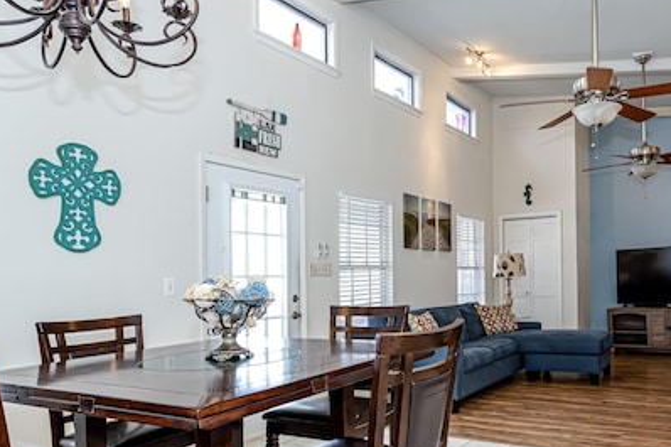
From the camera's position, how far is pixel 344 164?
18.7 feet

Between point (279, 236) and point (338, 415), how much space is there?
7.67 ft

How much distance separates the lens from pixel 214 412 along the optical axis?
1668 mm

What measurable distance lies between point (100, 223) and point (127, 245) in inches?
8.2

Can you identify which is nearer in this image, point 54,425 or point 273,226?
point 54,425

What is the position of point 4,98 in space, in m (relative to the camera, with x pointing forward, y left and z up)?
(3.18, 1.61, 0.61)

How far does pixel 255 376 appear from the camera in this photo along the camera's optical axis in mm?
2068

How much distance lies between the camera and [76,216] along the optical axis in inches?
136

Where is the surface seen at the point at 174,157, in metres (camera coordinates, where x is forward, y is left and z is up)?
(4.01, 1.01, 0.42)

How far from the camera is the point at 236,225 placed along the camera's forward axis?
447cm

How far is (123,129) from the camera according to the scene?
147 inches

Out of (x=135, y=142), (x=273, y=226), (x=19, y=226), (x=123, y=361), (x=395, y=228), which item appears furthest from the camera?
(x=395, y=228)

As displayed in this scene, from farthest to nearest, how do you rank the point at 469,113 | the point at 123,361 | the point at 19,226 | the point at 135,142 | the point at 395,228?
the point at 469,113 > the point at 395,228 > the point at 135,142 > the point at 19,226 > the point at 123,361

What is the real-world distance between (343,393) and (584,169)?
294 inches

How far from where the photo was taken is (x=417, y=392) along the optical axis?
192cm

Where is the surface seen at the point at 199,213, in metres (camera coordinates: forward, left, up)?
(4.14, 0.88, 0.06)

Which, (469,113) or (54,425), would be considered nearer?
(54,425)

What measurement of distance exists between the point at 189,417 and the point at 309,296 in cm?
351

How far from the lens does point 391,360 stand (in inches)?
73.6

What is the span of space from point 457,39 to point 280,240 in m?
3.38

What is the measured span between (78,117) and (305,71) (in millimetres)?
2180

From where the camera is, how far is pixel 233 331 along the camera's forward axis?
8.17 ft

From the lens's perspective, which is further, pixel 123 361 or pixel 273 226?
pixel 273 226
